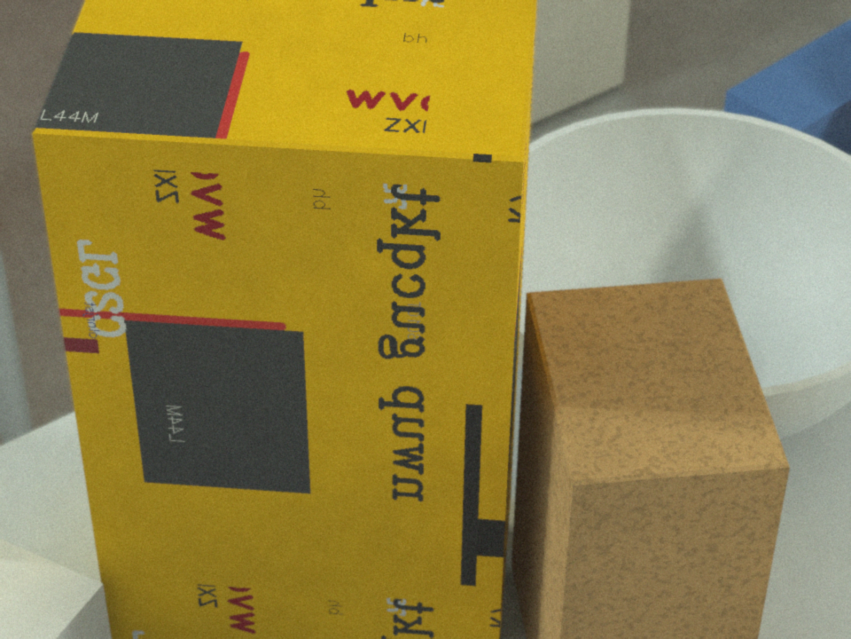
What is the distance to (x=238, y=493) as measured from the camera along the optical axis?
1.478 feet

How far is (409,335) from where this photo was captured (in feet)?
1.358

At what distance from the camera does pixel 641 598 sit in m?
0.434

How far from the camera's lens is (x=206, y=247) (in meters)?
0.403

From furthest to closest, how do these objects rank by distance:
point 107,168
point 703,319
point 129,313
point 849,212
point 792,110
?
point 792,110 → point 849,212 → point 703,319 → point 129,313 → point 107,168

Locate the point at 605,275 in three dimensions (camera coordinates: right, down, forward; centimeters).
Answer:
(5.4, -1.3, 59.2)

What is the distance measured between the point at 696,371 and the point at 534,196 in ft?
0.511

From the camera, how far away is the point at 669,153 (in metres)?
0.592

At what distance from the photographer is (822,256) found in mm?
579

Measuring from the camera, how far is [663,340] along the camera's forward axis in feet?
1.444

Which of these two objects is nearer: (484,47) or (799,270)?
(484,47)

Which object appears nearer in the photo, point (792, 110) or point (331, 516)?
point (331, 516)

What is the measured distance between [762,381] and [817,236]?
0.049 meters

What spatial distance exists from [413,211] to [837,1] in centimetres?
211.7

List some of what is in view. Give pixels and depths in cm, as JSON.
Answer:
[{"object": "box", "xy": [643, 467], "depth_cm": 41.0}]

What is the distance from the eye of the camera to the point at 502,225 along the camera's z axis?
15.44 inches

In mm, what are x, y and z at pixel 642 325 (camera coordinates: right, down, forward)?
(49, 1, 444)

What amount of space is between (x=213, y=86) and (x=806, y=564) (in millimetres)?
217
